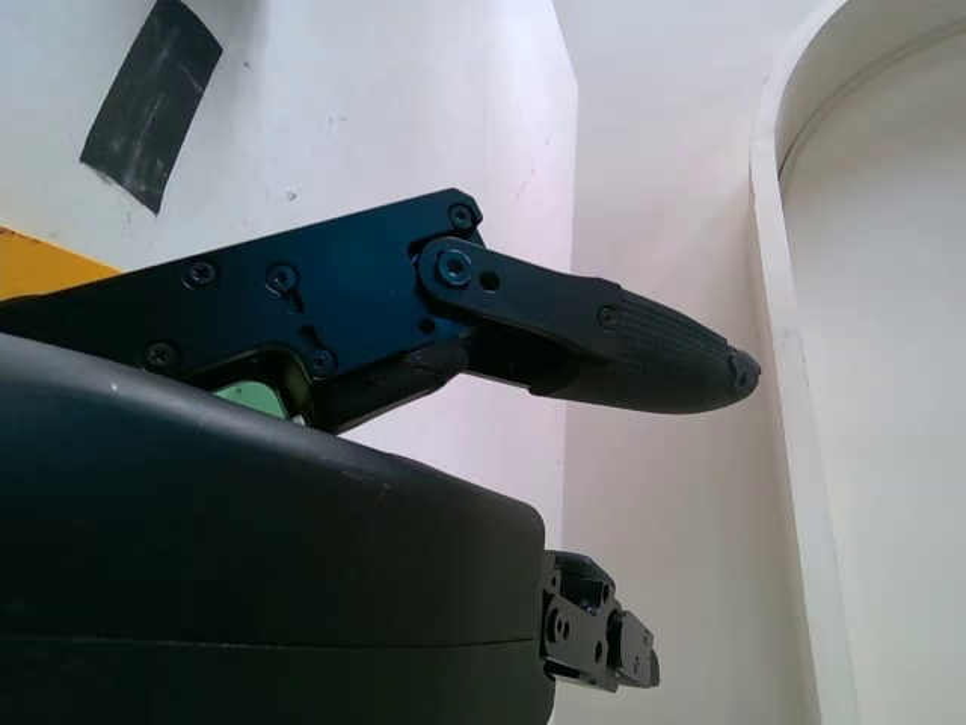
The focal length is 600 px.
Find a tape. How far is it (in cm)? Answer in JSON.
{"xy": [153, 100], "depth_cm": 20.8}
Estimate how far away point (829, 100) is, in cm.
74.7
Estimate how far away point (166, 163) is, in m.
0.211
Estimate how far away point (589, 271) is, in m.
0.830
